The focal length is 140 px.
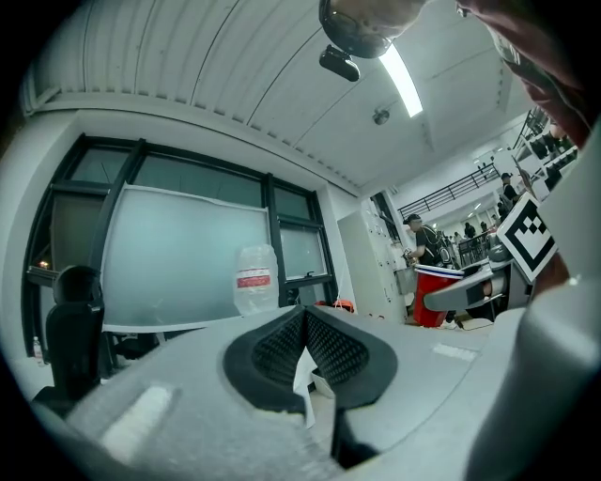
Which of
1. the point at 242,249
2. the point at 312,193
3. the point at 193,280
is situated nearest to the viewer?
the point at 242,249

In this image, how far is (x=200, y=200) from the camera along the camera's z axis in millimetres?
1275

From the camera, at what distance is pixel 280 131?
1.625 meters

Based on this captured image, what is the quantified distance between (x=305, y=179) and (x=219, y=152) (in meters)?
1.341

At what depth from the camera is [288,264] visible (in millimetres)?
1752

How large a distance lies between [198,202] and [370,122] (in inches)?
95.79

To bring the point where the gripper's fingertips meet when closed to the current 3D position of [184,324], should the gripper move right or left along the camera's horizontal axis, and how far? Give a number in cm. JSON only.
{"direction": "left", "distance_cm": 96.2}

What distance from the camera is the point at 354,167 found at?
2.487 metres

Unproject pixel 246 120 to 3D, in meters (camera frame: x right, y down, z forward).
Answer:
(-0.678, -1.422, 1.373)

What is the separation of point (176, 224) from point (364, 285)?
7.207 feet

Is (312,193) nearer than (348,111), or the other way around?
(348,111)

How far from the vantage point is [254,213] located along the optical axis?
1678 mm

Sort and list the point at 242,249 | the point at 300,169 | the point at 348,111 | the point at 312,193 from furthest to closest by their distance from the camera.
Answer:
the point at 312,193 → the point at 300,169 → the point at 348,111 → the point at 242,249

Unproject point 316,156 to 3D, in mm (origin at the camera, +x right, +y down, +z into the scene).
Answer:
(242, -1330, 2139)

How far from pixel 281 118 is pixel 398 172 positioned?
261.9 cm

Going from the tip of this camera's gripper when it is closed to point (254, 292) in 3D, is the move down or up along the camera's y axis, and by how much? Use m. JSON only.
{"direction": "down", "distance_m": 0.253}

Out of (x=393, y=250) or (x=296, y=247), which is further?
(x=393, y=250)

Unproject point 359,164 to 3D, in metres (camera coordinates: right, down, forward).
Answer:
(1.087, -1.384, 2.430)

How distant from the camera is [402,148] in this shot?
2034 millimetres

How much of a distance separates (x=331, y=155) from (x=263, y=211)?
1.494m

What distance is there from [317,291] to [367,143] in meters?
2.566

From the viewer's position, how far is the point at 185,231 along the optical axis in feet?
3.601

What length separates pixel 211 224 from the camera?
1.294 m

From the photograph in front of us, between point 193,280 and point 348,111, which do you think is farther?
point 348,111

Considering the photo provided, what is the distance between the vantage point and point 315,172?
2200 mm

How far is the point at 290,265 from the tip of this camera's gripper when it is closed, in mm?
1689

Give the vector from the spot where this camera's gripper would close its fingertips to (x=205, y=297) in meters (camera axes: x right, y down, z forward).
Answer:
(-0.855, 0.473, 0.934)
